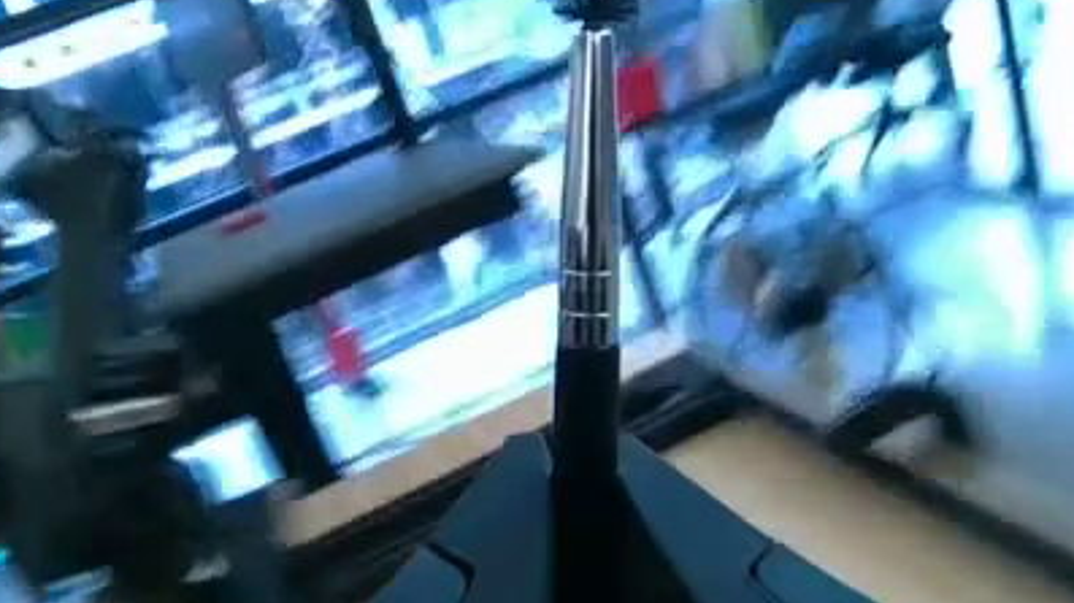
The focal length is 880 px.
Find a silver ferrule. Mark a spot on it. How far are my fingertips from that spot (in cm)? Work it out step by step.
Where the fingertips would meet: at (583, 466), depth ≈ 10.9 cm
Silver ferrule: at (593, 123), depth ≈ 8.6 cm
Forward = object depth − fingertip depth = 8.6 − 10.9 = -2.3 cm
Right of the fingertips ≈ -0.1 cm
Down from the fingertips ≈ -3.7 cm
Total distance = √(forward² + right² + down²) = √((-2.3)² + (-0.1)² + (-3.7)²) = 4.4 cm
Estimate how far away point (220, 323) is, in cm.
86.7
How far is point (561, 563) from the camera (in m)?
0.09
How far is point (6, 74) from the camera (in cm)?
293.3
